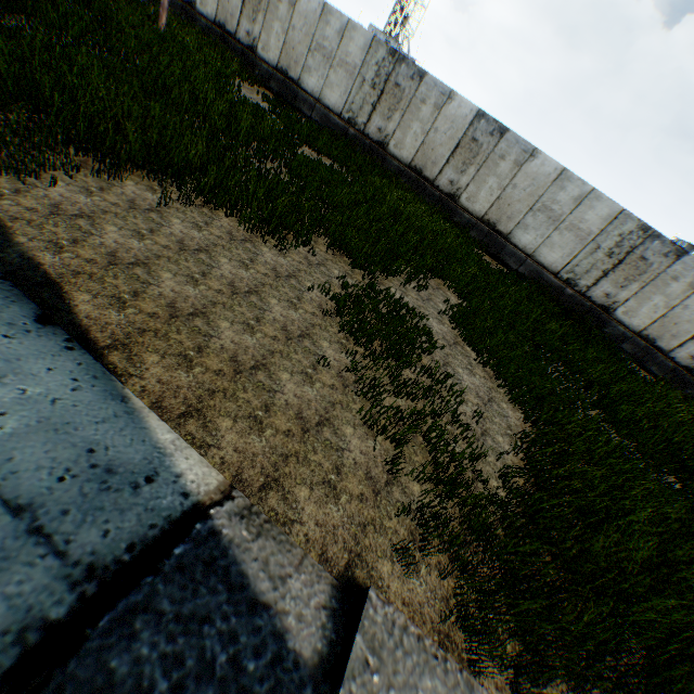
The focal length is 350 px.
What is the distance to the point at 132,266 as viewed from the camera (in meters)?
4.22

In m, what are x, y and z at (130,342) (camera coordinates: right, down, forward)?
(-2.18, -0.05, 3.49)

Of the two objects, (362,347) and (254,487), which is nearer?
(254,487)

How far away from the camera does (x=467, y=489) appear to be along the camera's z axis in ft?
14.1

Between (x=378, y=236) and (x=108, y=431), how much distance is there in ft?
23.2

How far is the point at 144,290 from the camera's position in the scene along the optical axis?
405 centimetres

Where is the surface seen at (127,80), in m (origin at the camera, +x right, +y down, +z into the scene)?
(-4.88, -5.92, 7.71)

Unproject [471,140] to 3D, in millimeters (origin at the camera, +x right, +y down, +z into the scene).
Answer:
(4666, -7762, 13039)

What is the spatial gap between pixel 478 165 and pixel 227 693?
1547 cm

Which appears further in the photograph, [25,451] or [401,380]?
[401,380]

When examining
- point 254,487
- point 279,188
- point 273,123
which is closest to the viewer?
point 254,487

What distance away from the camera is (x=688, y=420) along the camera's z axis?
400 inches

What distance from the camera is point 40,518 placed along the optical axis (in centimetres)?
201

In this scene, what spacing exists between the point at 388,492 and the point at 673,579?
13.0ft

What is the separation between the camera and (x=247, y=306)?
475cm

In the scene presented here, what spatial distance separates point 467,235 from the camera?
13.3m

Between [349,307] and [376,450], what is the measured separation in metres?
2.47

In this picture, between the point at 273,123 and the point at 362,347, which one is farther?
the point at 273,123

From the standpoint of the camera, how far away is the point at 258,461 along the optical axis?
328 centimetres

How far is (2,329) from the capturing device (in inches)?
112

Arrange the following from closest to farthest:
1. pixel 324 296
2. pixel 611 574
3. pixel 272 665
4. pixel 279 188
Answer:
pixel 272 665 < pixel 611 574 < pixel 324 296 < pixel 279 188

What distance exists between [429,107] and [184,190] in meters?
11.4

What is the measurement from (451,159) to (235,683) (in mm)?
15549
